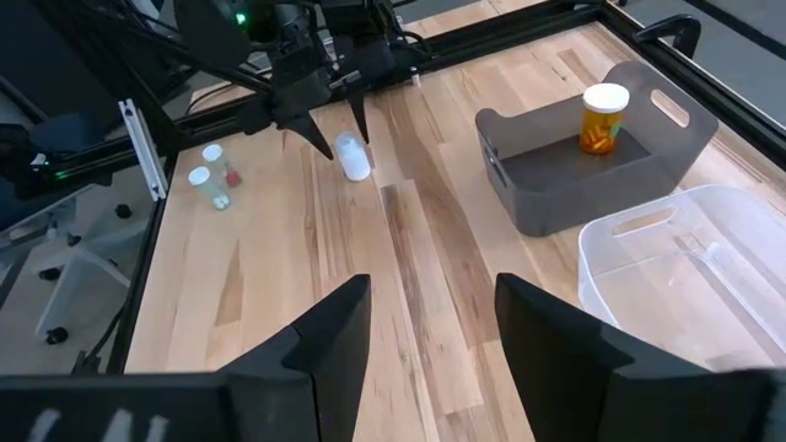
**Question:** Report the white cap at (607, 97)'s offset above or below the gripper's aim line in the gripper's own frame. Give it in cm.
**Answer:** 3.0cm up

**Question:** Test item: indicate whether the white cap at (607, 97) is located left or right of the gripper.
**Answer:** right

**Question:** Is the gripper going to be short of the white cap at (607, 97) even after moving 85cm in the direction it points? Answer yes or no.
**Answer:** no

